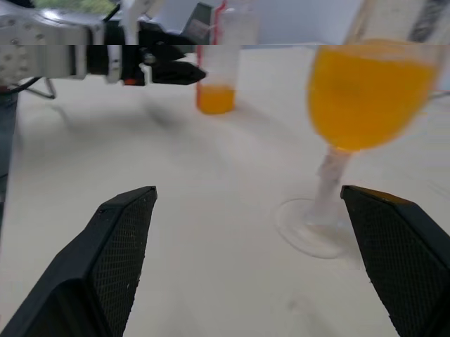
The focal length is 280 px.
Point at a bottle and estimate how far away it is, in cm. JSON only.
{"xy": [235, 20], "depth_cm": 35.3}
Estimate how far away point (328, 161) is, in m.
0.21
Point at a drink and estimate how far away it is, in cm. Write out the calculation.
Location: (216, 97)
Edges: (197, 99), (233, 99)
Size in pixels = 233 − 197 = 36 px
True size ≈ 5.4 cm
Distance = focal length × true size / size in pixels = 280 × 5.4 / 36 = 42.0 cm
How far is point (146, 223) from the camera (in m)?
0.09
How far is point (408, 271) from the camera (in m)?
0.07
